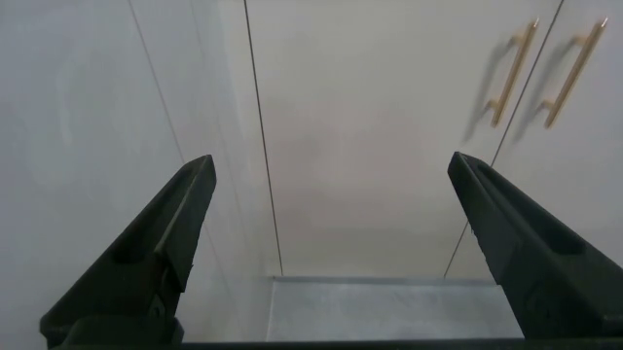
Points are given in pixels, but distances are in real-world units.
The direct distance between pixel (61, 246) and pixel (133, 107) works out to 11.5 centimetres.
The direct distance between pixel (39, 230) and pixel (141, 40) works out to 16.4 centimetres.
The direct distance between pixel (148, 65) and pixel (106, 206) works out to 12.4 centimetres.
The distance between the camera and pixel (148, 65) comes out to 26.6 centimetres.
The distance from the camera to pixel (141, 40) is 25.6 centimetres.
